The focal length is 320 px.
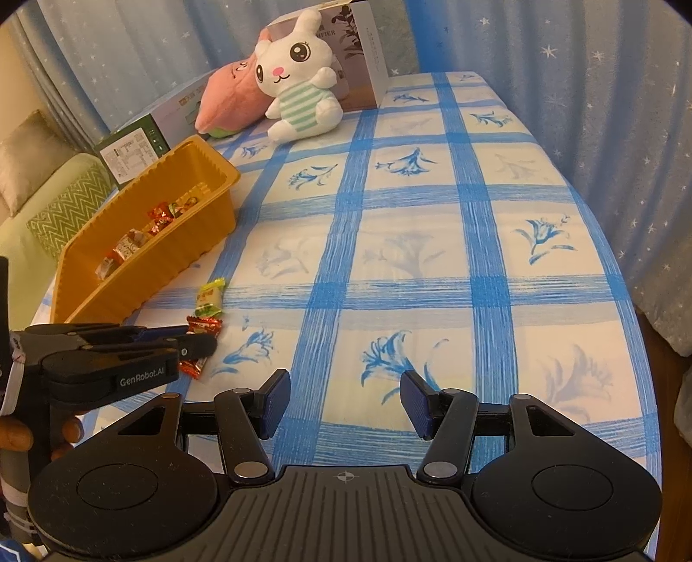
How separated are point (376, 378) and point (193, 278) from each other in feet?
0.717

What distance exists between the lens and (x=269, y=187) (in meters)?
0.365

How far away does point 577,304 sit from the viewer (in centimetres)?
18.8

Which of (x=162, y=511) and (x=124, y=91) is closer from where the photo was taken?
(x=162, y=511)

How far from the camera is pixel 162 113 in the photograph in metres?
0.439

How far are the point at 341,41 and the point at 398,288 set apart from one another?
0.381m

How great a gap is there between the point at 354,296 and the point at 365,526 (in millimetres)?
205

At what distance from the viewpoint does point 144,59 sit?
665 mm

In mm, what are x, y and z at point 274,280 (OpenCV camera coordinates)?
(-61, -16, 275)

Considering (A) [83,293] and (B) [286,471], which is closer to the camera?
(B) [286,471]

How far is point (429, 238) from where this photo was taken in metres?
0.257

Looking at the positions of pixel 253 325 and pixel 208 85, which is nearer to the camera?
pixel 253 325

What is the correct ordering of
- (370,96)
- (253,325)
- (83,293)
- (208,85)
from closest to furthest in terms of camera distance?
1. (253,325)
2. (83,293)
3. (370,96)
4. (208,85)

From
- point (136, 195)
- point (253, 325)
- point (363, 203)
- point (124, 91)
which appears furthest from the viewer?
point (124, 91)

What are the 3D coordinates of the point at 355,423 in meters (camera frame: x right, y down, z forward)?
(0.006, 0.076, 0.188)

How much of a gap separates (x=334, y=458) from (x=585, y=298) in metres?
0.204

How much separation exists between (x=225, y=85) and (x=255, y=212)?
31.3 centimetres

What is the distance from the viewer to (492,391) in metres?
0.176

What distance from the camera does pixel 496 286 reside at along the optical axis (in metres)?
0.216

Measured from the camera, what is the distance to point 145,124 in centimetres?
42.6

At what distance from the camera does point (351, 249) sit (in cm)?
27.2

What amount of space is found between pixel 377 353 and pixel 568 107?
63.0 cm

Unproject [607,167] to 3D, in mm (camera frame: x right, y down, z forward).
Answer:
(563, -284, 483)
